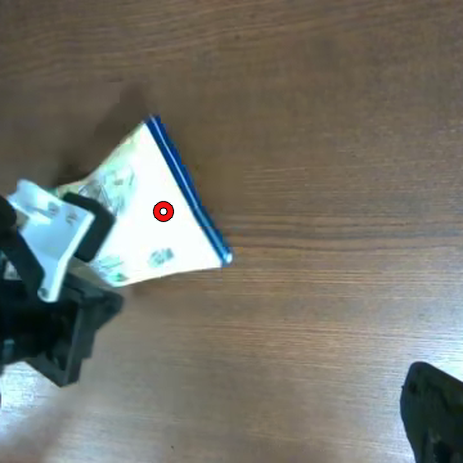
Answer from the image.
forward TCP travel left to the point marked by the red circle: 26.4 cm.
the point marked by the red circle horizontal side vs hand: Left.
